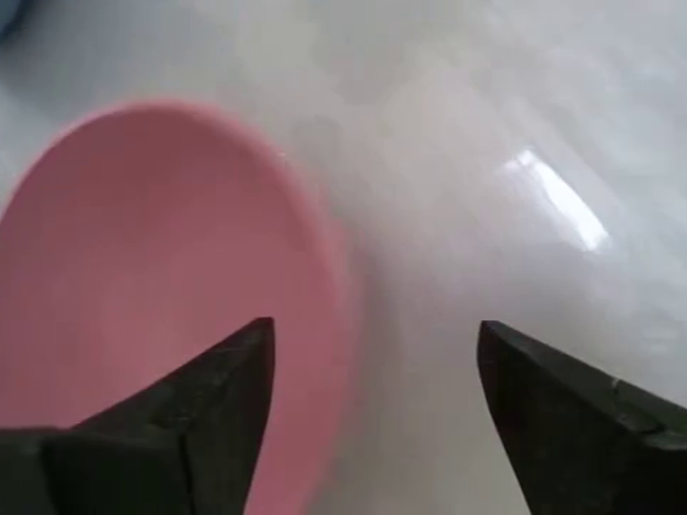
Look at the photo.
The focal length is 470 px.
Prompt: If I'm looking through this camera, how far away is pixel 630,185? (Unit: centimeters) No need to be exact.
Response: 17 cm

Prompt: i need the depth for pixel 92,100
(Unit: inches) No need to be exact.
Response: 10 in

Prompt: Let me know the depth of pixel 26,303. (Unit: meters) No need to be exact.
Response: 0.17 m

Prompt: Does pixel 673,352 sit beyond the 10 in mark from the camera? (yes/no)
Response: no

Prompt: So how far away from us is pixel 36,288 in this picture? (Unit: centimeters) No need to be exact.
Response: 17 cm

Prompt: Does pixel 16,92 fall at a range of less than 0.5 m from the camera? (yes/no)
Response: yes

